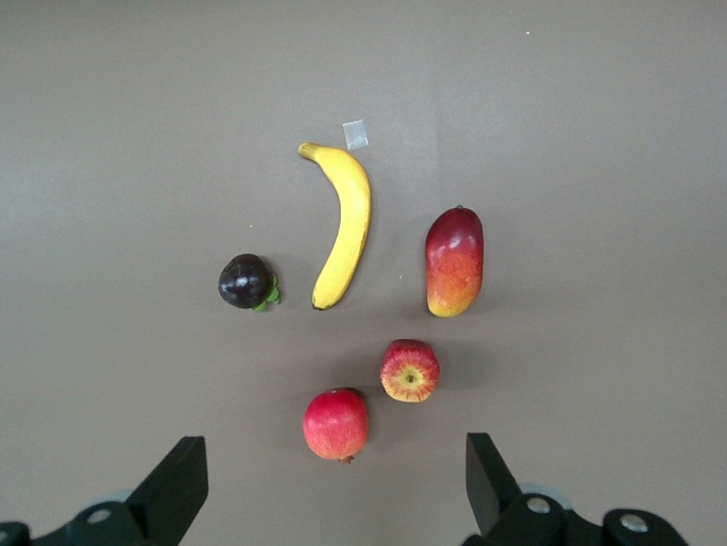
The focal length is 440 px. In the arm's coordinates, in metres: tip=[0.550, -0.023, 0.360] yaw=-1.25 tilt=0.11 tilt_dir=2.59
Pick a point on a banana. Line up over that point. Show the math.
Banana: pixel (344, 171)
Spot straight below the gripper: (384, 281)
Gap right in the picture ≈ -0.041 m
Gap up in the picture ≈ 0.126 m
Picture right, in the arm's axes = (cos(yaw), sin(yaw)) = (cos(-1.25), sin(-1.25)) = (0.315, -0.949)
Picture up, in the arm's axes = (-sin(yaw), cos(yaw)) = (0.949, 0.315)
Move = gap right · picture right + gap up · picture up = -0.041 · (0.315, -0.949) + 0.126 · (0.949, 0.315) = (0.107, 0.079) m
New position = tip + move = (0.550, -0.023) + (0.107, 0.079) = (0.657, 0.056) m
Length of the move = √(0.107² + 0.079²) = 0.133 m
Lined up before moving (within 0.02 m)? 0.133 ≥ 0.02, so no
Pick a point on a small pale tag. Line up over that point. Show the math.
Small pale tag: pixel (354, 131)
Spot straight below the gripper: (384, 281)
Gap right in the picture ≈ -0.032 m
Gap up in the picture ≈ 0.173 m
Picture right, in the arm's axes = (cos(yaw), sin(yaw)) = (cos(-1.25), sin(-1.25)) = (0.315, -0.949)
Picture up, in the arm's axes = (-sin(yaw), cos(yaw)) = (0.949, 0.315)
Move = gap right · picture right + gap up · picture up = -0.032 · (0.315, -0.949) + 0.173 · (0.949, 0.315) = (0.154, 0.085) m
New position = tip + move = (0.550, -0.023) + (0.154, 0.085) = (0.704, 0.062) m
Length of the move = √(0.154² + 0.085²) = 0.176 m
Lined up before moving (within 0.02 m)? 0.176 ≥ 0.02, so no
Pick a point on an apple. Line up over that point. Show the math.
Apple: pixel (410, 366)
Spot straight below the gripper: (384, 281)
Gap right in the picture ≈ 0.029 m
Gap up in the picture ≈ -0.083 m
Picture right, in the arm's axes = (cos(yaw), sin(yaw)) = (cos(-1.25), sin(-1.25)) = (0.315, -0.949)
Picture up, in the arm's axes = (-sin(yaw), cos(yaw)) = (0.949, 0.315)
Move = gap right · picture right + gap up · picture up = 0.029 · (0.315, -0.949) + (-0.083) · (0.949, 0.315) = (-0.070, -0.054) m
New position = tip + move = (0.550, -0.023) + (-0.070, -0.054) = (0.480, -0.077) m
Length of the move = √((-0.070)² + (-0.054)²) = 0.088 m
Lined up before moving (within 0.02 m)? 0.088 ≥ 0.02, so no
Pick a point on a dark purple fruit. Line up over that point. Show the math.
Dark purple fruit: pixel (248, 283)
Spot straight below the gripper: (384, 281)
Gap right in the picture ≈ -0.149 m
Gap up in the picture ≈ 0.006 m
Picture right, in the arm's axes = (cos(yaw), sin(yaw)) = (cos(-1.25), sin(-1.25)) = (0.315, -0.949)
Picture up, in the arm's axes = (-sin(yaw), cos(yaw)) = (0.949, 0.315)
Move = gap right · picture right + gap up · picture up = -0.149 · (0.315, -0.949) + 0.006 · (0.949, 0.315) = (-0.041, 0.143) m
New position = tip + move = (0.550, -0.023) + (-0.041, 0.143) = (0.509, 0.120) m
Length of the move = √((-0.041)² + 0.143²) = 0.149 m
Lined up before moving (within 0.02 m)? 0.149 ≥ 0.02, so no
